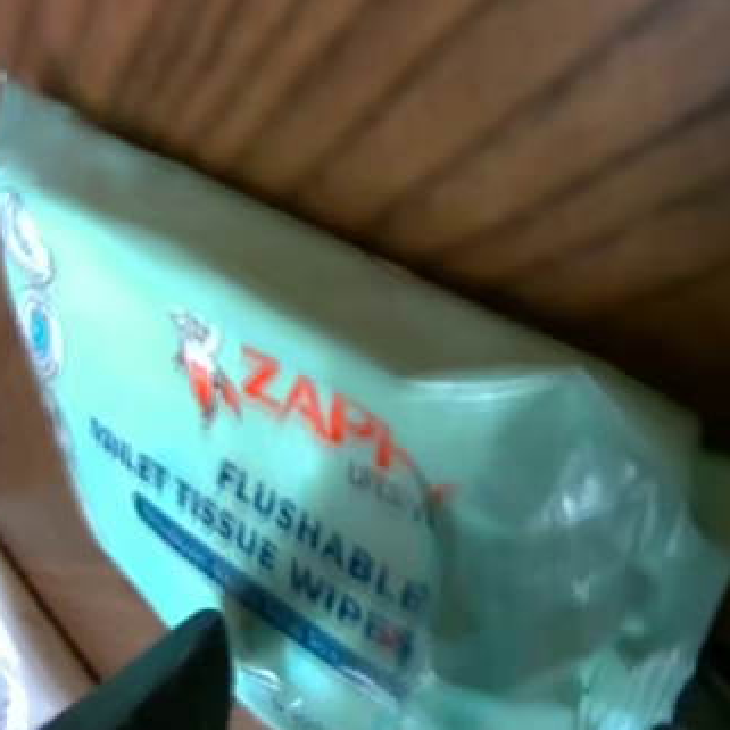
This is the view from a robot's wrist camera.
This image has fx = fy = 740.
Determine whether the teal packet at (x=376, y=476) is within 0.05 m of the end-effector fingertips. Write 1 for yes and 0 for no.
1

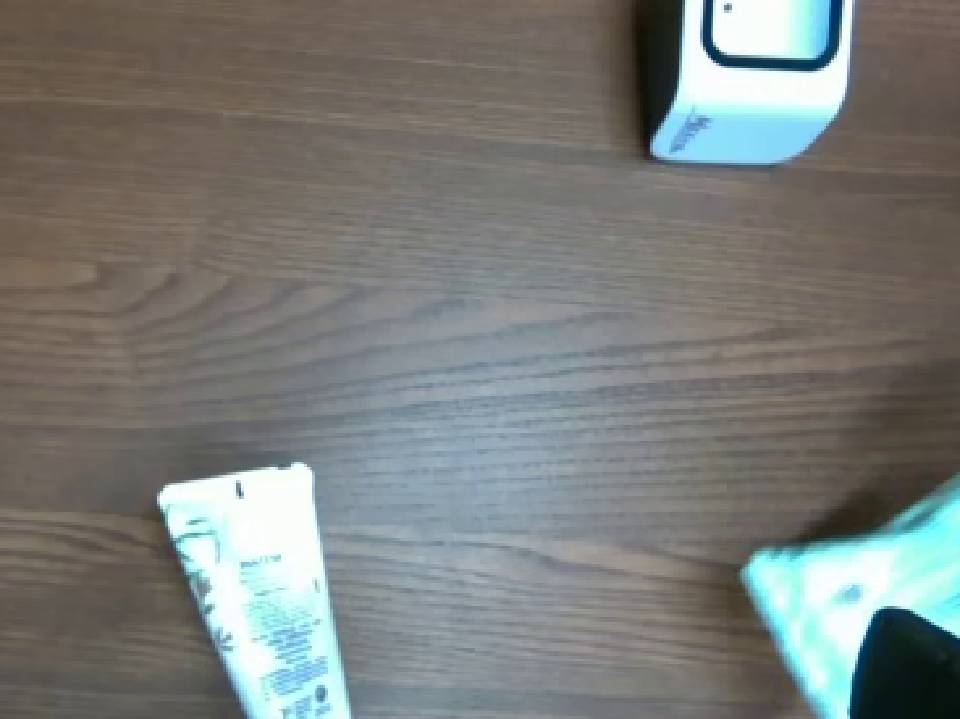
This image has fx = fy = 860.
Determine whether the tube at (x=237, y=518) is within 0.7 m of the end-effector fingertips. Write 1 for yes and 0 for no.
1

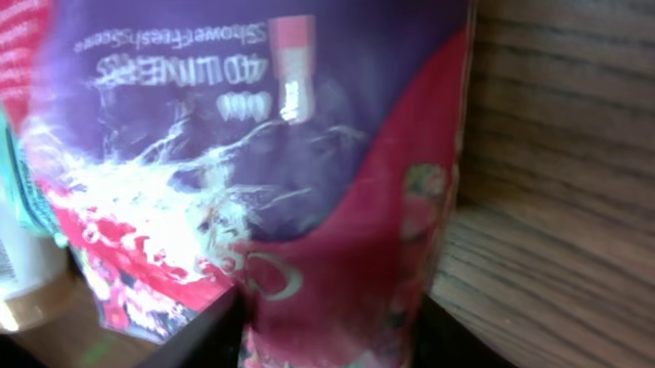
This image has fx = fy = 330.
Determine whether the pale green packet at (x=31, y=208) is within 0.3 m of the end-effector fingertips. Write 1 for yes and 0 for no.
1

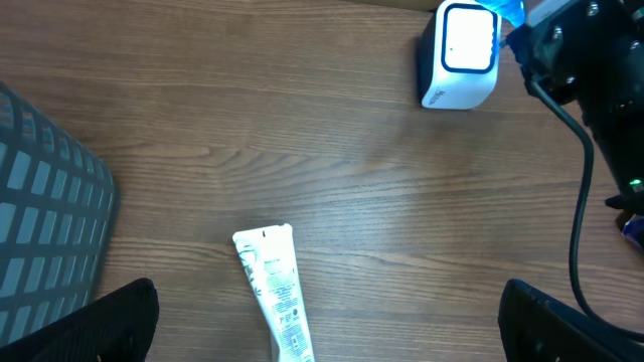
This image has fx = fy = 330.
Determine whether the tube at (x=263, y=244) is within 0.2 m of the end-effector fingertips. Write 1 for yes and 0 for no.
0

